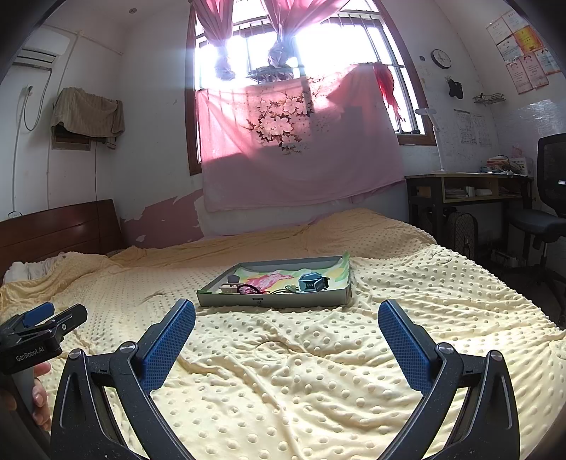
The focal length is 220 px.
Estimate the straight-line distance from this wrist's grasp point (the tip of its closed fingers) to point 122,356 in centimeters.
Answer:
9.7

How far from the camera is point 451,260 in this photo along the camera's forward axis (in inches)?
14.84

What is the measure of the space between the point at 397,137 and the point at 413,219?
0.546m

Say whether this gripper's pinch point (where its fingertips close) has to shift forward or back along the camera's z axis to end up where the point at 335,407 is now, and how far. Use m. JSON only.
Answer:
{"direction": "forward", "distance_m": 0.050}

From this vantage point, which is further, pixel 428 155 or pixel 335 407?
pixel 428 155

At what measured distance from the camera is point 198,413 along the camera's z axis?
17.0 centimetres

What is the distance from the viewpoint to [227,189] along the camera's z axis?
1395 millimetres

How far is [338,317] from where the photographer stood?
34.3 centimetres

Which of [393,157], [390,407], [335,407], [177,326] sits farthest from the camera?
[393,157]

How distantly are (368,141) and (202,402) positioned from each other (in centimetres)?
143.9

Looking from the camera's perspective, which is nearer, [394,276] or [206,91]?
[394,276]

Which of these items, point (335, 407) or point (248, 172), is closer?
point (335, 407)

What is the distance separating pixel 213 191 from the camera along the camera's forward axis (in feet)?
4.618

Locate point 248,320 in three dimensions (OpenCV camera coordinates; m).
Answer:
(-0.067, 0.151, 0.379)

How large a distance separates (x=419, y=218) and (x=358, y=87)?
0.966 metres

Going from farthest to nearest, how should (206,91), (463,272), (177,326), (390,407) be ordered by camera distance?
(206,91)
(463,272)
(390,407)
(177,326)

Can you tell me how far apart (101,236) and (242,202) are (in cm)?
122.0

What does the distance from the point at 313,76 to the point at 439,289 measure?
1.484 m

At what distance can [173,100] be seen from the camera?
1301 millimetres

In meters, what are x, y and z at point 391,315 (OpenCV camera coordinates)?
(0.051, 0.037, 0.091)

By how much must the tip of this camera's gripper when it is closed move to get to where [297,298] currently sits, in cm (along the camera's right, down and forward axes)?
(2.4, 7.9, 28.1)

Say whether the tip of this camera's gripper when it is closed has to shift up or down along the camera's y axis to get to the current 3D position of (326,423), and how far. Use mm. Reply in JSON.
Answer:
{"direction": "down", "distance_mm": 154}

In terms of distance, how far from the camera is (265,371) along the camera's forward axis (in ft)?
0.839

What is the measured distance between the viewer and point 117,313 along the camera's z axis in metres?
0.435

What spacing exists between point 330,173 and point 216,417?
131.5 centimetres

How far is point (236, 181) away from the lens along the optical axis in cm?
137.8

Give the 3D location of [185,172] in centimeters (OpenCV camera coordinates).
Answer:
(-72.4, -48.6, 141.8)
